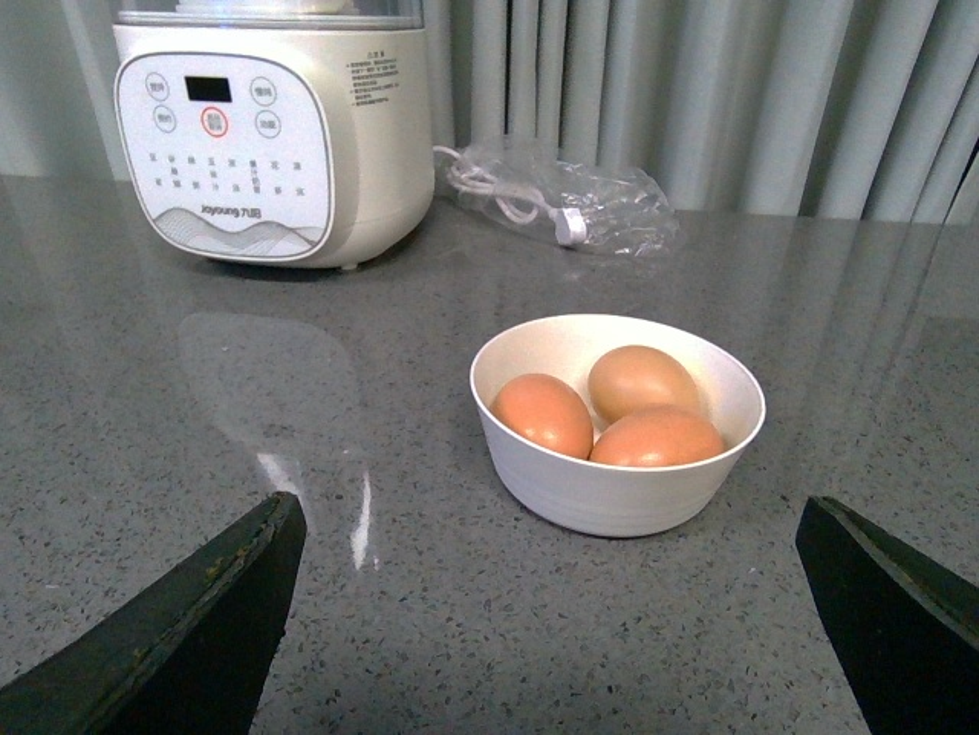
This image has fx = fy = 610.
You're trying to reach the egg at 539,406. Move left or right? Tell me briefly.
Hmm, right.
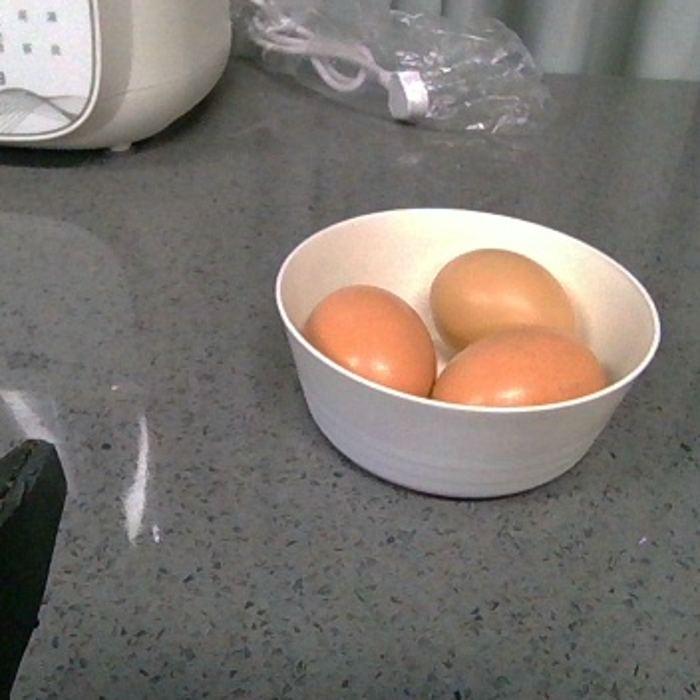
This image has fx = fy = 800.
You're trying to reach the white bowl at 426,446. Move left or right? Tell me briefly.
Hmm, right.
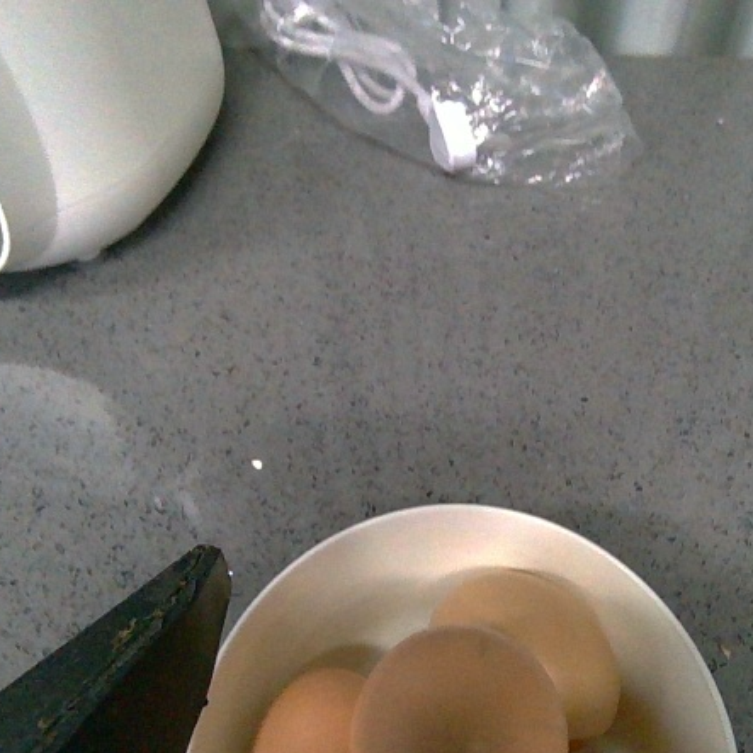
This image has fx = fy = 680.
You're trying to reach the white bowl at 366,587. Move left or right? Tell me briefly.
Hmm, left.
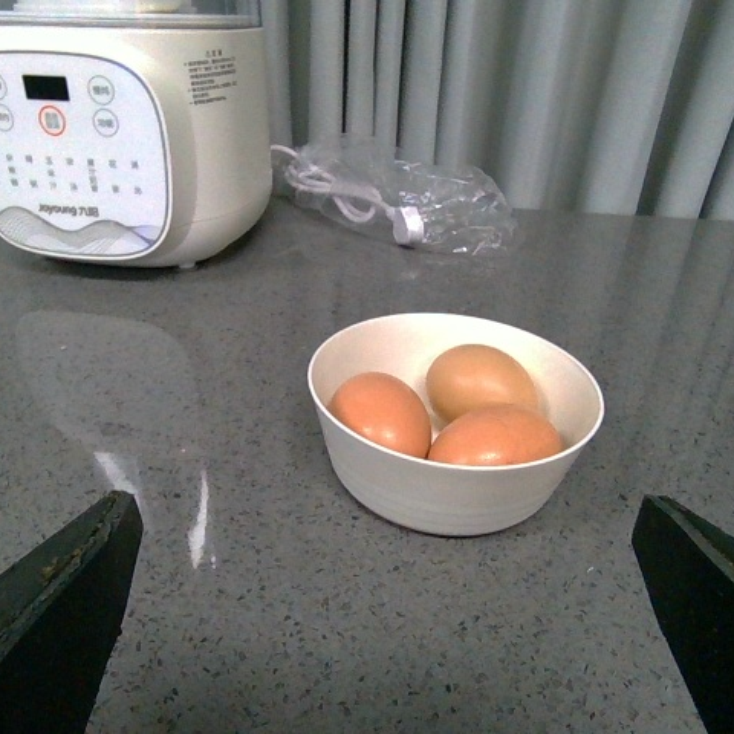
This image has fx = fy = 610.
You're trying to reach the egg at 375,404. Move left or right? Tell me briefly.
Hmm, right.
